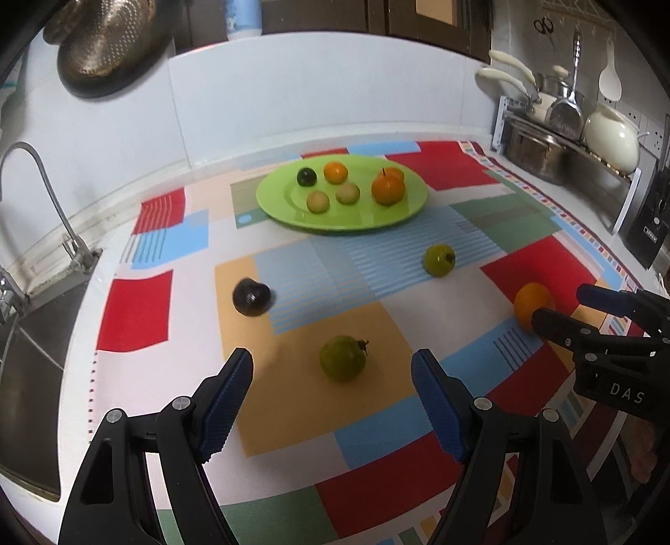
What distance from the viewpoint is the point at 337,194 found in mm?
288

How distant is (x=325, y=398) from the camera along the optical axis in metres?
0.15

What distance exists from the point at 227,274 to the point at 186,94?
0.31 metres

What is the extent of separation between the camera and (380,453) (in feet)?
0.40

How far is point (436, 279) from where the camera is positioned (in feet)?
0.70

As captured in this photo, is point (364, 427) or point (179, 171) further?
point (179, 171)

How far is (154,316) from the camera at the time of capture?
0.638 ft

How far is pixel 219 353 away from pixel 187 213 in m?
0.25

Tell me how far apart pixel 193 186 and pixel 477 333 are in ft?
1.42

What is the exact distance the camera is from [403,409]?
0.14 metres

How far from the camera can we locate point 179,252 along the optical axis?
10.21 inches

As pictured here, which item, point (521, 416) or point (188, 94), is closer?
point (521, 416)

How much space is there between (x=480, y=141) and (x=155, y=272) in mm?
722

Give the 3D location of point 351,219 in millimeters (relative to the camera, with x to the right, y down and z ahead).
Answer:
(21, -68, 266)

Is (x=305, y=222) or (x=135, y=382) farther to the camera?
(x=305, y=222)

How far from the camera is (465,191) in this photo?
33.7 cm

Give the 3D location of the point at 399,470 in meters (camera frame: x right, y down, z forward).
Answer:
(0.038, 0.105, 0.115)

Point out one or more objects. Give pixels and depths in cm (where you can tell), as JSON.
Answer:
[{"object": "round lime-green plate", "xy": [289, 216], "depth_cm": 26.4}, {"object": "multicoloured patterned tablecloth", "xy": [134, 310], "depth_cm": 19.6}, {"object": "curved chrome tap", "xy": [57, 203]}, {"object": "dry stem", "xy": [363, 343], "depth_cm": 15.4}]
